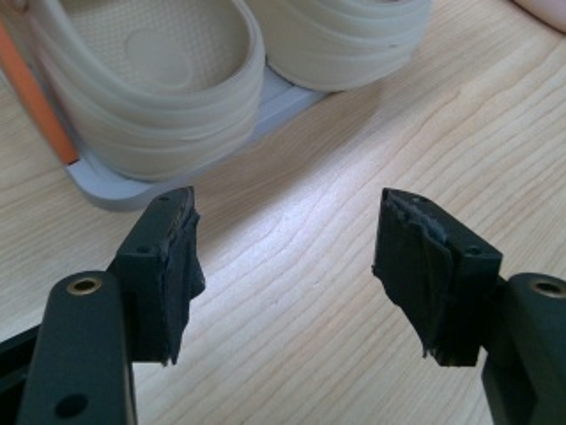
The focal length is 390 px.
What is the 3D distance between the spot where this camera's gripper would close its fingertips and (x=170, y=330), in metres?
0.047

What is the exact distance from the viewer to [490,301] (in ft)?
0.255

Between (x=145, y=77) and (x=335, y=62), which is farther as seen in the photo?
(x=335, y=62)

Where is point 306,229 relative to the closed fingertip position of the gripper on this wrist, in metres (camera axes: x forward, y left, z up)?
(0.079, -0.011, -0.006)

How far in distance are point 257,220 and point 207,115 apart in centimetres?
6.2

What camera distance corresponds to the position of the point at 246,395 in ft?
0.499

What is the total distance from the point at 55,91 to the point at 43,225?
0.059 meters

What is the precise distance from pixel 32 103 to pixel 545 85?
31.4 cm

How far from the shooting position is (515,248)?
0.212m

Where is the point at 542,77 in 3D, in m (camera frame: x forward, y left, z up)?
(0.283, -0.180, 0.094)

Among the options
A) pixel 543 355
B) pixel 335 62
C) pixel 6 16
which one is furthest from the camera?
pixel 335 62

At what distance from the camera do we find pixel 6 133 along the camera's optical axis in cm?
17.9

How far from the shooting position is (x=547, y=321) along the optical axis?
64 mm

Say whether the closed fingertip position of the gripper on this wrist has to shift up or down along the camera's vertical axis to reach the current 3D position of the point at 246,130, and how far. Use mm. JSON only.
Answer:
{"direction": "up", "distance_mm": 38}

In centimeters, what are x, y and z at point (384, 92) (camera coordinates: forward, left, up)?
(24.5, -6.3, 7.4)

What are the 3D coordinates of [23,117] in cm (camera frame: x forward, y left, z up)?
(18.5, 13.3, 4.9)

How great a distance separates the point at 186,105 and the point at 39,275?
9.7 centimetres

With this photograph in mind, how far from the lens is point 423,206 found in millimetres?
96

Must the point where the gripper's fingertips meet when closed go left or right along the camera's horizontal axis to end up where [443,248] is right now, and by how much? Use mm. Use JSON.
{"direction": "right", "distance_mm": 32}

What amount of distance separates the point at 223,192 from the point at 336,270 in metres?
0.067

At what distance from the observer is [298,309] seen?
0.172 m

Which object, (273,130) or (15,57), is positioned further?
(273,130)

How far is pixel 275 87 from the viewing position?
0.215 metres

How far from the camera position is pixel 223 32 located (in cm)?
16.8

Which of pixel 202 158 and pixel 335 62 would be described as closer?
pixel 202 158

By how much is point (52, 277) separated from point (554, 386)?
16.8 cm

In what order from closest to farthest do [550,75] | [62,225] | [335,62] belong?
1. [62,225]
2. [335,62]
3. [550,75]
